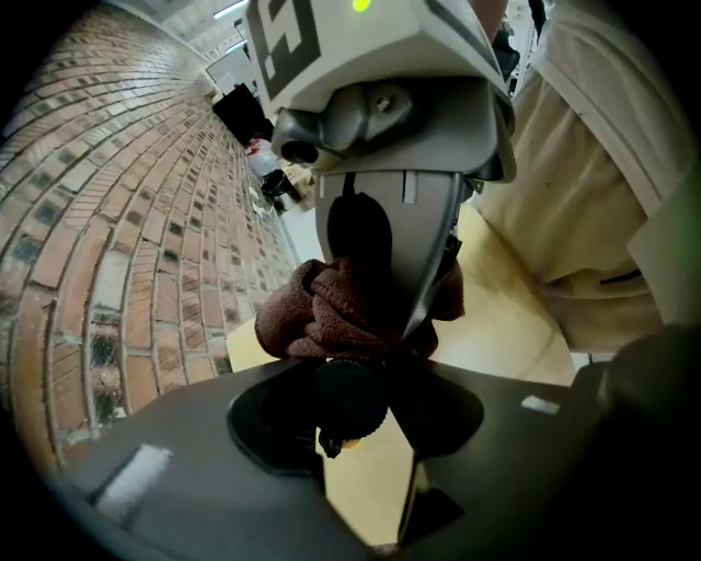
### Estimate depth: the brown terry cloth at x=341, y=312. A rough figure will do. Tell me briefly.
Roughly 3 in from the viewpoint.

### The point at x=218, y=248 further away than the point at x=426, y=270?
Yes.

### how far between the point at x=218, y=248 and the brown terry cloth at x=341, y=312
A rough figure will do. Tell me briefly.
My estimate is 24 in.

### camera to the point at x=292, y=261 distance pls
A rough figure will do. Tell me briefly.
Roughly 44 in from the viewpoint.

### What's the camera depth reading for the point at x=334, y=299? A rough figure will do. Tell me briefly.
Close to 4 in.

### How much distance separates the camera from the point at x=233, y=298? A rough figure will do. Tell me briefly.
The point at x=233, y=298 sits about 17 in away.

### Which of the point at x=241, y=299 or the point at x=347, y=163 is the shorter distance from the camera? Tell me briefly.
The point at x=347, y=163.

